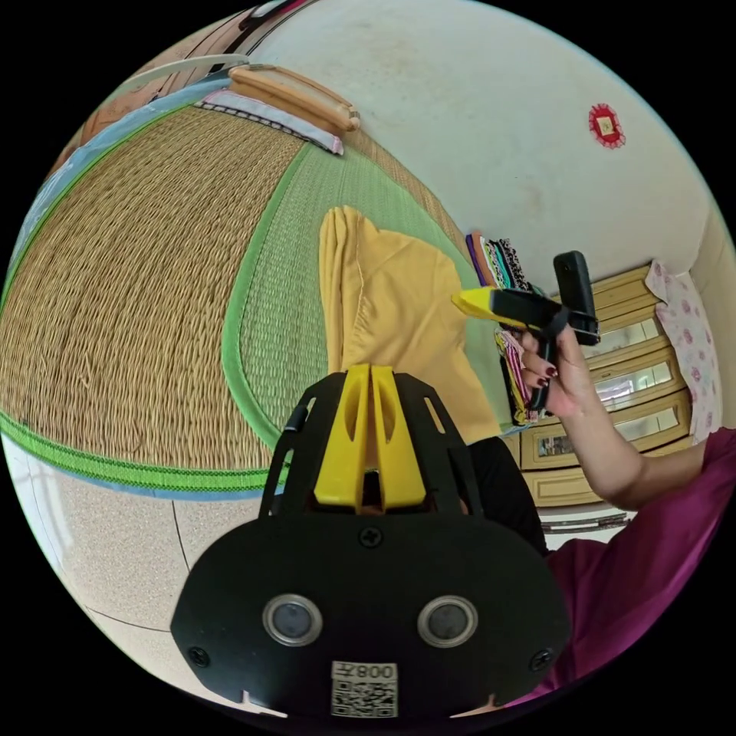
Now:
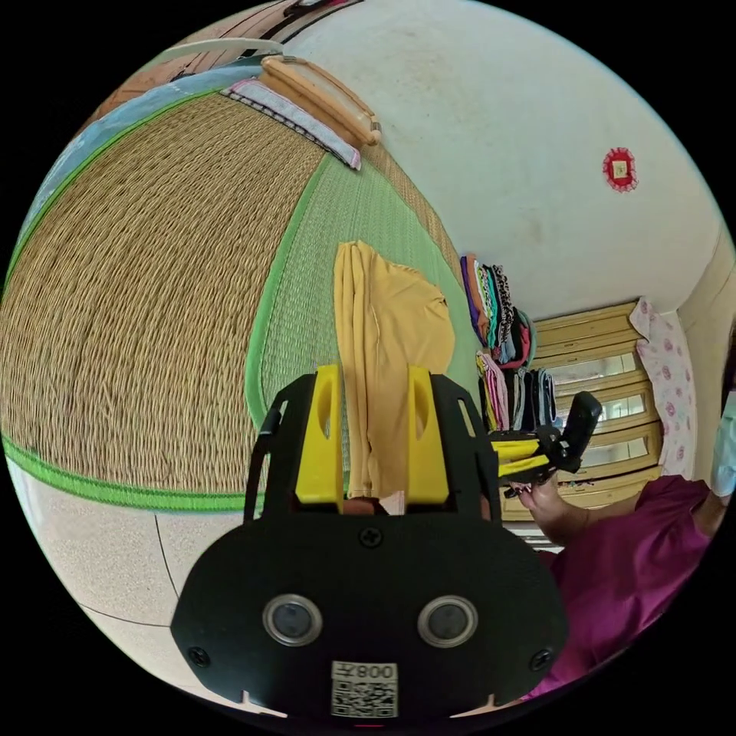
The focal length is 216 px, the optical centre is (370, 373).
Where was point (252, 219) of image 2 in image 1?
[231, 202]
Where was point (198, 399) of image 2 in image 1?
[172, 367]
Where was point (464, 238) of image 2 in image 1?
[465, 216]
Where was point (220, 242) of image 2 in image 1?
[199, 223]
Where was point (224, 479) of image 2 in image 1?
[198, 453]
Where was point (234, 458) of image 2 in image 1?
[210, 429]
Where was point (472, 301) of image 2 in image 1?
[483, 277]
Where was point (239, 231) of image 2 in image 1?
[218, 213]
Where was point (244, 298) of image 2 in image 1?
[223, 269]
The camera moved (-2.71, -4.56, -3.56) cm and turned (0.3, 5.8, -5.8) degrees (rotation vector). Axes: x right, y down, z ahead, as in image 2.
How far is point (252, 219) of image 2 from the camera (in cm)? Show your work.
Match in image 1: (231, 202)
Lens distortion: too large to triangulate
Depth by eye ≈ 21.3 cm
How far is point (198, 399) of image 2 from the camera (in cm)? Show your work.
Match in image 1: (172, 367)
Lens distortion: too large to triangulate
Depth by eye ≈ 15.5 cm
